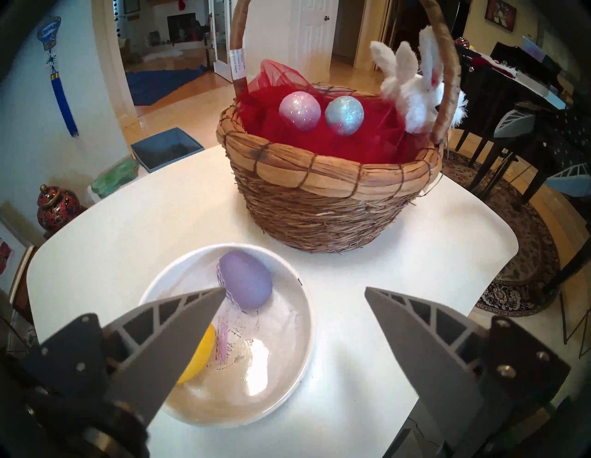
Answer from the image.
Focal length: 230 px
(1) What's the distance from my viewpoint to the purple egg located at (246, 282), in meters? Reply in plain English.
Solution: Along the camera's viewing axis, the purple egg located at (246, 282) is 0.18 meters out.
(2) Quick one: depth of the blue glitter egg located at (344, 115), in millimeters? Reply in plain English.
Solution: The blue glitter egg located at (344, 115) sits 215 millimeters from the camera.
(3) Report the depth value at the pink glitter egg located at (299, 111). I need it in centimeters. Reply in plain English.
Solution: The distance from the camera to the pink glitter egg located at (299, 111) is 20 centimeters.
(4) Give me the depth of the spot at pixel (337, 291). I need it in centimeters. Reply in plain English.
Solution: The distance from the camera to the spot at pixel (337, 291) is 24 centimeters.
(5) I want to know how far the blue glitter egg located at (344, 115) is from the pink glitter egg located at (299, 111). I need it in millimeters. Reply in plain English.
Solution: A string stretched from the blue glitter egg located at (344, 115) to the pink glitter egg located at (299, 111) would measure 47 millimeters.
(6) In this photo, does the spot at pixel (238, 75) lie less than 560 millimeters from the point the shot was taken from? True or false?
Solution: true
